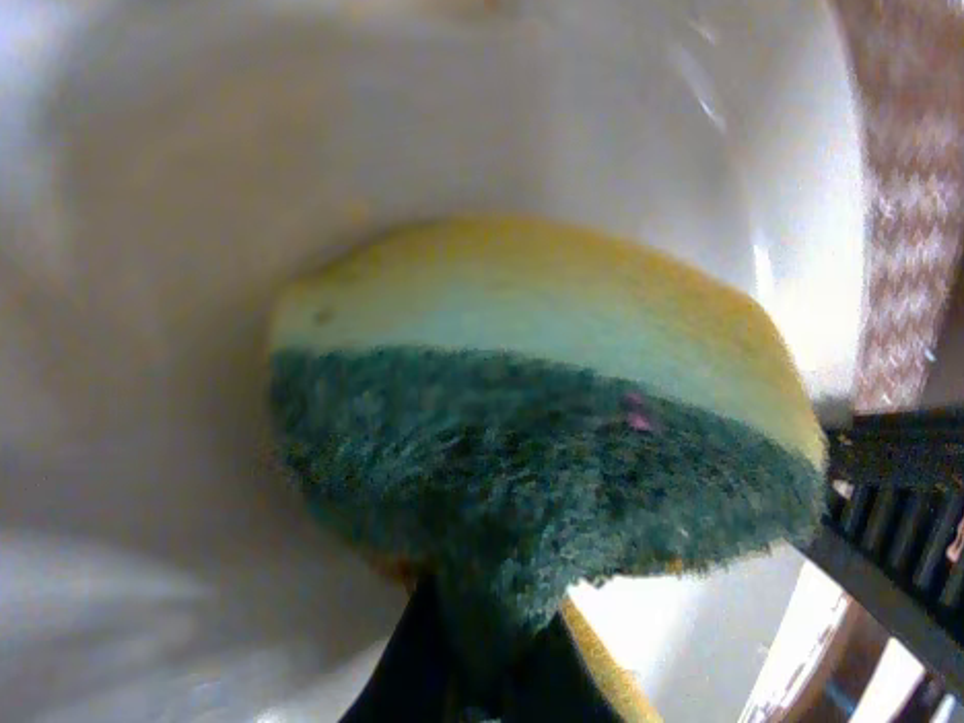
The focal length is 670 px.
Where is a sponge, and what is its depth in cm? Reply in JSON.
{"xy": [546, 423], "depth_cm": 6.6}
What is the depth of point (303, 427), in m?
0.067
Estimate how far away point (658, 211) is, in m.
0.112
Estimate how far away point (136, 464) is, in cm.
6.5
